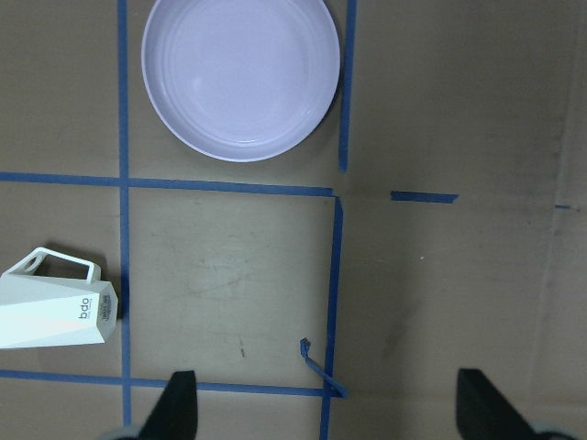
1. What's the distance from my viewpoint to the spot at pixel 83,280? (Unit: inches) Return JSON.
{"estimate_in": 18}
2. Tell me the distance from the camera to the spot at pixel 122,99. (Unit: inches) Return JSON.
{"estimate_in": 18}
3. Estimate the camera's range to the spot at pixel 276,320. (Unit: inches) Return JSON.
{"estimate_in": 19}
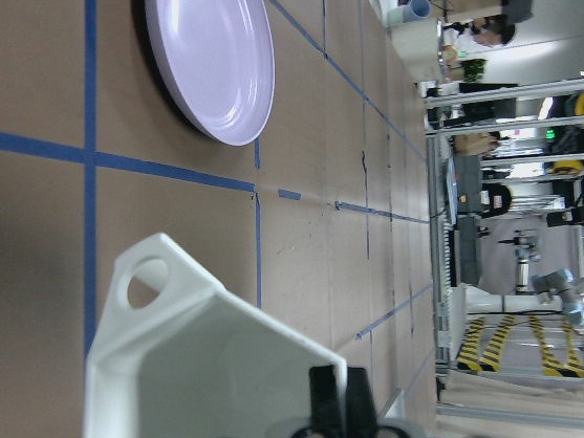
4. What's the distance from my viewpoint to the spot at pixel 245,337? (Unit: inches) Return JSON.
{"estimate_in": 9}
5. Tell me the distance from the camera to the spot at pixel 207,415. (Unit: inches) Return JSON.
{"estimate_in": 9}
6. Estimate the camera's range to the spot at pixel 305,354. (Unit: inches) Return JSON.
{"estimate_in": 8}
